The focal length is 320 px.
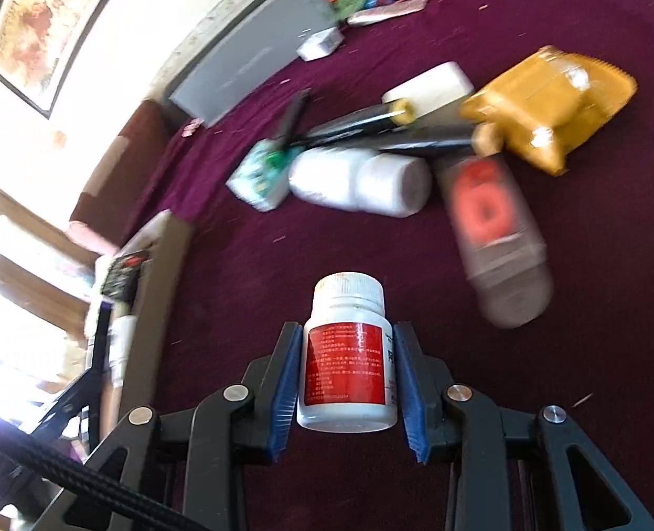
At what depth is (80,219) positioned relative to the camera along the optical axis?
1.13 meters

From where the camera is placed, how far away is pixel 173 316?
0.29m

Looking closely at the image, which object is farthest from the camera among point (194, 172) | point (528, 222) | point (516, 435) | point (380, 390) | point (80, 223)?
point (80, 223)

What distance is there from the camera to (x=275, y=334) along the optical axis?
189mm

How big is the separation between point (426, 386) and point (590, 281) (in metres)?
0.08

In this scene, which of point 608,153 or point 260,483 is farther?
point 260,483

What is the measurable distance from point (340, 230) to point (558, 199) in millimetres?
122

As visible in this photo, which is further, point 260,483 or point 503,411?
point 260,483

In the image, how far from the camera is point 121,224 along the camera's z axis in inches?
51.67

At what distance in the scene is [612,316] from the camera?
81mm

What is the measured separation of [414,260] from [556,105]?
100mm

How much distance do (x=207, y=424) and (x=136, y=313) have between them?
0.846 ft

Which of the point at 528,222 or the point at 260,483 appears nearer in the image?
the point at 528,222

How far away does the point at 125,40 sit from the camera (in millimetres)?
1257

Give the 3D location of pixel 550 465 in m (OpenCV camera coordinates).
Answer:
(0.049, 0.046, 0.049)

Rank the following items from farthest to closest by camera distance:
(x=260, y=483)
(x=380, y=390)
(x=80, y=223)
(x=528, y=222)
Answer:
(x=80, y=223) > (x=260, y=483) > (x=528, y=222) > (x=380, y=390)

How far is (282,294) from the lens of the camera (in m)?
0.20

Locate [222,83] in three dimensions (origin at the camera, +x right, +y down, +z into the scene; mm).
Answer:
(-171, -287, 438)

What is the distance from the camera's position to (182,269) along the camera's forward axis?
32.4cm

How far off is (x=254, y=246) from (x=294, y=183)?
2.74 inches

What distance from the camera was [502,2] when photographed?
7.31 inches

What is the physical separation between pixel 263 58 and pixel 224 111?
0.12 m

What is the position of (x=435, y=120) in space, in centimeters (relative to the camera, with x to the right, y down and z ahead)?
(5.9, -7.9, 15.7)
